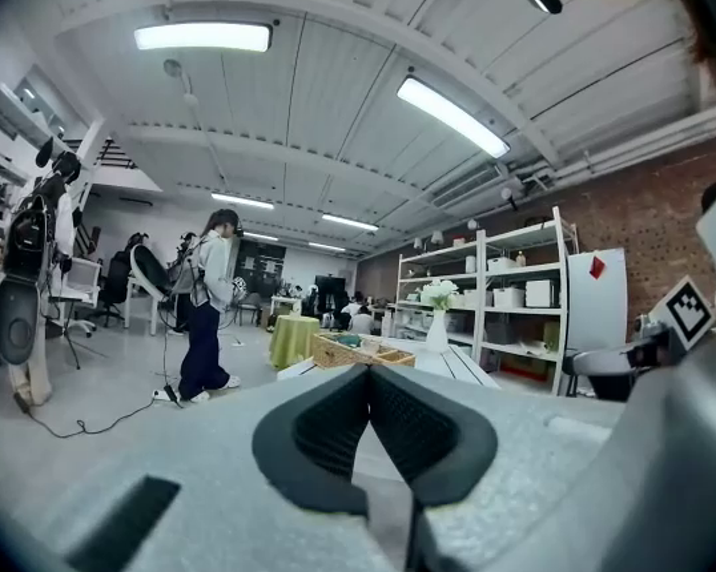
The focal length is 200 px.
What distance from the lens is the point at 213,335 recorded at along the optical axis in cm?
145.4

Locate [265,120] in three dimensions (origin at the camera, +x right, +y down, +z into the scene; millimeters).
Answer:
(-1176, -2015, 1884)

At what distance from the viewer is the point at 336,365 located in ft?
1.81

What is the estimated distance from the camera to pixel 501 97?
108.3cm

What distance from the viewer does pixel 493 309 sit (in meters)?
2.12

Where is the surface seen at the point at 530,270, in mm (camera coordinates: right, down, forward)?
(1812, -125, 1706)

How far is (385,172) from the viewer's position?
9.207 ft

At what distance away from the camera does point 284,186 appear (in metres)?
3.54

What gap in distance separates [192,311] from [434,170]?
10.980ft

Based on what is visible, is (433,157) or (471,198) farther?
(471,198)

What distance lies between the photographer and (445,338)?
2.963 ft

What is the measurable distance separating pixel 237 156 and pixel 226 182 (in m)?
1.03

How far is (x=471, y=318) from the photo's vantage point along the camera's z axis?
3.01 metres

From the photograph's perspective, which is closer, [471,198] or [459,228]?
[471,198]

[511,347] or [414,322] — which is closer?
[511,347]

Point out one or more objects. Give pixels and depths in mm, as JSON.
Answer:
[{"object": "person", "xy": [208, 302], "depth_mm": 1370}]

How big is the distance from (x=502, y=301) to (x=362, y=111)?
8.781 ft

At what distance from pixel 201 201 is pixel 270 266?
2.53 meters
